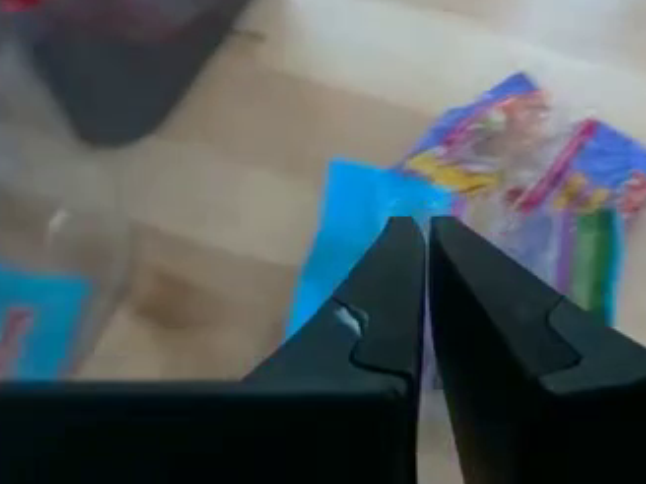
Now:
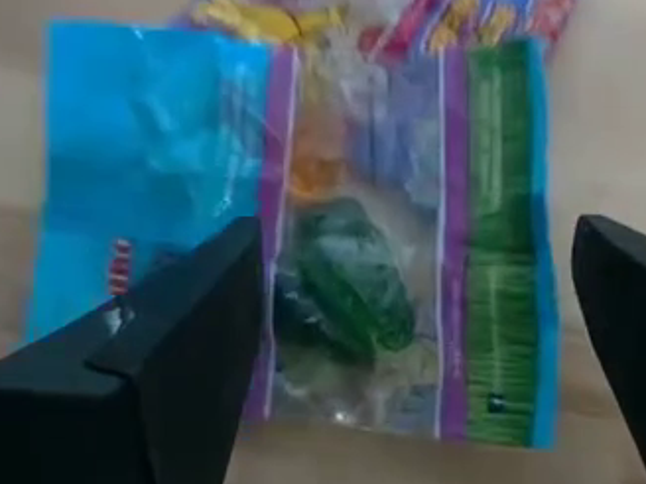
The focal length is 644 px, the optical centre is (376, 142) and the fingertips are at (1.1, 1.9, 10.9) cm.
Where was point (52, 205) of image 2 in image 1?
[308, 267]
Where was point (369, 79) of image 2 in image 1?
[510, 222]
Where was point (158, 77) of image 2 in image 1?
[383, 202]
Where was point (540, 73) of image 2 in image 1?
[619, 234]
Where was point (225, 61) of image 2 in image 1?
[423, 198]
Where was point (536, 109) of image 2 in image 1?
[614, 256]
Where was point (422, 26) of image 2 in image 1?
[547, 193]
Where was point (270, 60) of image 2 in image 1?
[451, 200]
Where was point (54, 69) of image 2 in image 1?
[326, 188]
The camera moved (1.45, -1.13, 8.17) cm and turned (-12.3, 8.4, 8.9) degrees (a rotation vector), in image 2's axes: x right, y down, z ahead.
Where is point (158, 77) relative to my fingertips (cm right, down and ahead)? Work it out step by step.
In image 1: (383, 202)
Lens distortion: small
With the camera's turn undone = (383, 202) rotated by (12.3, -8.4, -8.9) degrees = (286, 69)
Shift in x = 286 - 158 = 128 px
Pixels from centre = 286 - 376 = -90 px
Depth = (focal length * move right - pixels from centre * move ahead) / shift = (644 * 1.45 - (-90) * 8.17) / 128 = (933.8 - (-735.3)) / 128 = 1669.1 / 128 = 13.0 cm
Right of the camera = (x - centre x) * depth / focal length = (158 - 376) * 13.0 / 644 = -4.4 cm
Down from the camera = (y - centre y) * depth / focal length = (77 - 142) * 13.0 / 644 = -1.3 cm
Offset = (right, down, depth) - fingertips = (-4.4, -1.3, 13.0) - (1.1, 1.9, 10.9) = (-5.5, -3.2, 2.1) cm
Would closing now pinch that exact spot? no
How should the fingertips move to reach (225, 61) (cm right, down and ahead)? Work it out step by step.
In image 1: (423, 198)
Lens distortion: small
With the camera's turn undone = (423, 198) rotated by (12.3, -8.4, -8.9) degrees = (326, 59)
Shift in x = 326 - 225 = 101 px
Pixels from centre = 326 - 376 = -50 px
Depth = (focal length * move right - pixels from centre * move ahead) / shift = (644 * 1.45 - (-50) * 8.17) / 101 = (933.8 - (-408.5)) / 101 = 1342.3 / 101 = 13.3 cm
Right of the camera = (x - centre x) * depth / focal length = (225 - 376) * 13.3 / 644 = -3.1 cm
Down from the camera = (y - centre y) * depth / focal length = (61 - 142) * 13.3 / 644 = -1.7 cm
Offset = (right, down, depth) - fingertips = (-3.1, -1.7, 13.3) - (1.1, 1.9, 10.9) = (-4.2, -3.6, 2.4) cm
Would closing now pinch that exact spot? no
